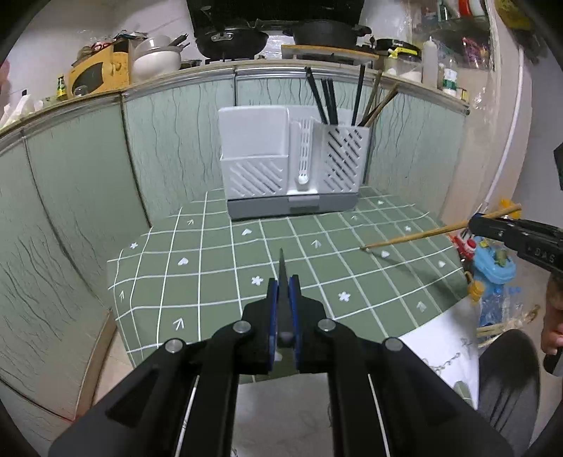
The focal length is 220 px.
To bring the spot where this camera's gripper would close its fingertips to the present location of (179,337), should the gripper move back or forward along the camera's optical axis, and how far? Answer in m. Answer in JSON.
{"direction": "forward", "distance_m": 0.062}

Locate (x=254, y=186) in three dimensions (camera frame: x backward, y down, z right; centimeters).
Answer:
(-34.3, -7.5, -4.3)

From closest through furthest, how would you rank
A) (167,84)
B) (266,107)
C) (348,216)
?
(266,107), (348,216), (167,84)

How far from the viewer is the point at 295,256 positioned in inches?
11.79

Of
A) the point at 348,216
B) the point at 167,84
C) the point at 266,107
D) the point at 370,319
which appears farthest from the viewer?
the point at 167,84

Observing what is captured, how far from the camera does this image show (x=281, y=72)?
53.0 centimetres

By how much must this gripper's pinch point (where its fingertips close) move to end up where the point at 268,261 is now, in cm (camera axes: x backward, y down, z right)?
(-15.9, 0.4, -1.6)

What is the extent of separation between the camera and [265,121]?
0.974 feet

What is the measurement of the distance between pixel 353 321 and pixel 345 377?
0.600 ft

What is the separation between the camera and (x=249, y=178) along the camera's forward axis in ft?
1.09

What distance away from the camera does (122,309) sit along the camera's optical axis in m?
0.22

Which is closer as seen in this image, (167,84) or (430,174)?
(167,84)

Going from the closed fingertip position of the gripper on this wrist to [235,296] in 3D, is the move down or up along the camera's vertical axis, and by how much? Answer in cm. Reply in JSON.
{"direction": "down", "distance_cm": 4.0}

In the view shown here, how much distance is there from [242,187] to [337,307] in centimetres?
22.9

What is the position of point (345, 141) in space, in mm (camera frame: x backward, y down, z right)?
(-314, -146, 103)

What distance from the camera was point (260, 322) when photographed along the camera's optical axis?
0.277ft

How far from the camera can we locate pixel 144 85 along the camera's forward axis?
51.2cm

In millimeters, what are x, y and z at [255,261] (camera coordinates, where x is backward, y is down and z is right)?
(-289, 38, -34)

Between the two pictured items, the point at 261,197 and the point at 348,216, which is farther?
the point at 348,216

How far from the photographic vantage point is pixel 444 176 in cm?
70.1

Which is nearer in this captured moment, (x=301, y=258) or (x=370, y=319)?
(x=370, y=319)

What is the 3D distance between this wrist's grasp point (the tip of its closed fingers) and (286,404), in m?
0.12

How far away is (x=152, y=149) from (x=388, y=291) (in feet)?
2.75

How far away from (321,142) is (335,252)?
0.559 feet

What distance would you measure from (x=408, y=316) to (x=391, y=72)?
867 mm

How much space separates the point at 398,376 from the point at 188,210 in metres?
0.41

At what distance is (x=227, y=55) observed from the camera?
666mm
